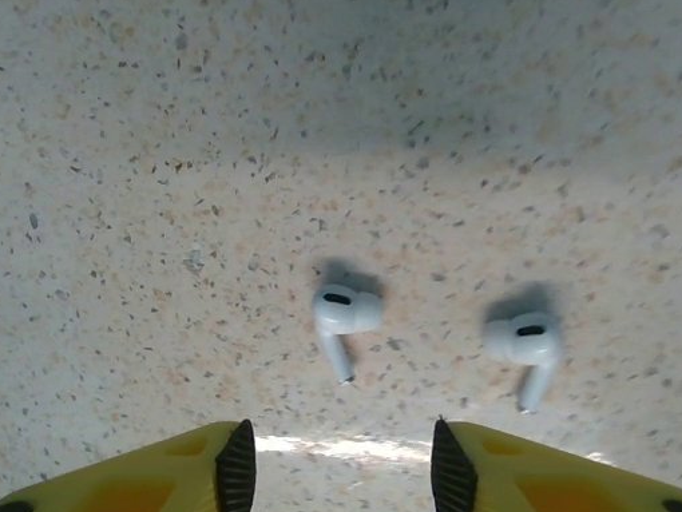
Q: Need the farther of point <22, 449> and point <463, 150> from the camera. Tell me briefly.
A: Point <22, 449> is further.
Q: What depth would a depth sensor at the camera report for point <527, 417>? Tell me briefly.
A: About 167 millimeters.
Q: What's the distance from my viewpoint to point <10, 428>? Tell me briefly.
A: Its depth is about 208 millimeters.
Q: what depth is point <364, 215> at
Tell me briefly.
A: Roughly 164 millimeters from the viewpoint.
Q: Depth comparison between point <62, 268> and point <579, 344>: which is farther? Tell me briefly.
A: Point <62, 268>, by depth.
